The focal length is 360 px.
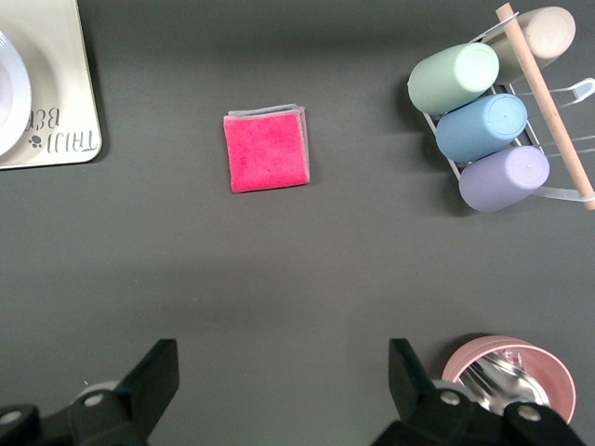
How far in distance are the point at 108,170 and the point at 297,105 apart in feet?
1.035

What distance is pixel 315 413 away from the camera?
0.641 metres

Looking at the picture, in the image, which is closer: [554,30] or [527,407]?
[527,407]

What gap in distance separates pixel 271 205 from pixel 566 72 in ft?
1.600

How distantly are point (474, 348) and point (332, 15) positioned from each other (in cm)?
55.3

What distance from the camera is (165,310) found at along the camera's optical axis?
2.005 ft

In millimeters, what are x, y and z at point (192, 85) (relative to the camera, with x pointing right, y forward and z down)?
(-163, 544, -210)

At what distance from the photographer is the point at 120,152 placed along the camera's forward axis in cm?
56.3

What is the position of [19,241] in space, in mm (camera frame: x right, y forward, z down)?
(-466, 591, 28)

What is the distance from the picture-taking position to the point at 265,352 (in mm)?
623

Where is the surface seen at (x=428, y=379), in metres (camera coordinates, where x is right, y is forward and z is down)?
(0.042, 0.117, 0.051)

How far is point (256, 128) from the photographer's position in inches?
21.32

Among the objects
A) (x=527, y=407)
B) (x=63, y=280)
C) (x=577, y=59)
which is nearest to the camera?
(x=527, y=407)

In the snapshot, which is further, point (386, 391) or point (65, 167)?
point (386, 391)

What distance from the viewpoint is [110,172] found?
56.9cm

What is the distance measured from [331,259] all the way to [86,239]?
0.404 metres

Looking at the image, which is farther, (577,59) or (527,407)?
(577,59)

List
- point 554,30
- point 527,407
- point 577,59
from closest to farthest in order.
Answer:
point 527,407
point 554,30
point 577,59

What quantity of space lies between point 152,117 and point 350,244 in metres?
0.371

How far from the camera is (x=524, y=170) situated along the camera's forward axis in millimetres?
421

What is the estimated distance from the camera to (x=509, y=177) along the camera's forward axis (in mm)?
424

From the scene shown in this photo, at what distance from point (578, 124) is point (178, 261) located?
666 millimetres

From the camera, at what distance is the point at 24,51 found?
0.538 metres
